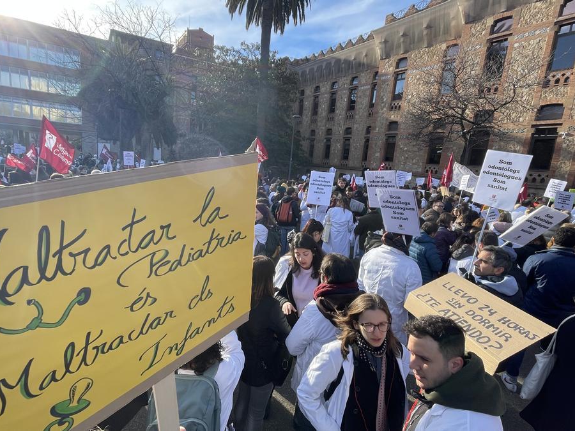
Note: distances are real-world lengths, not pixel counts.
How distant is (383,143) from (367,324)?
25720 millimetres

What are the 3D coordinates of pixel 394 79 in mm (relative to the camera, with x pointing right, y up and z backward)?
(8089, 10363, -25053)

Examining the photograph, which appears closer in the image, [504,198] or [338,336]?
[338,336]

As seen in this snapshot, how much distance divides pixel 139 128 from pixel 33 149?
16941mm

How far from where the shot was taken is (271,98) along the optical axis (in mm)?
25204

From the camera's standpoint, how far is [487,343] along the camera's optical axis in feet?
6.30

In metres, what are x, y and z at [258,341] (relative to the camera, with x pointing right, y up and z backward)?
(-0.22, -0.93, -2.38)

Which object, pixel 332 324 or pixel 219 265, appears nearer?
pixel 219 265

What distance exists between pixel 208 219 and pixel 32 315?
2.06ft

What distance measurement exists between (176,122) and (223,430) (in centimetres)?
3342

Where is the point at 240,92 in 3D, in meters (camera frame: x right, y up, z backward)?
(-3.61, 9.35, -24.41)

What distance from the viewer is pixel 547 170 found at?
17608 mm

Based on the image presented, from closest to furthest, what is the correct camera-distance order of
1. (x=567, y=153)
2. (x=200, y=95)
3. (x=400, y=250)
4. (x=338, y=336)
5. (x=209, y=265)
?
(x=209, y=265), (x=338, y=336), (x=400, y=250), (x=567, y=153), (x=200, y=95)

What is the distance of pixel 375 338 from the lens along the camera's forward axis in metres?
1.88

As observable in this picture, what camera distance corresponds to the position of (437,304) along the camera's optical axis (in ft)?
7.25

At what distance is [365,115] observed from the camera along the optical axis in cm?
2761

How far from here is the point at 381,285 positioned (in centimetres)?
321

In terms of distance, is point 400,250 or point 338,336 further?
point 400,250

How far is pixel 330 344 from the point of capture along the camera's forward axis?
1904 mm

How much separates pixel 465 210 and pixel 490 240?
5.50 feet

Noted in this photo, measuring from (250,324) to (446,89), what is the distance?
22.4 meters

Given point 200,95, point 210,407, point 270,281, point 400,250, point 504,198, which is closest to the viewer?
point 210,407

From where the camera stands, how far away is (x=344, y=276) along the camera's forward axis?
7.85 feet
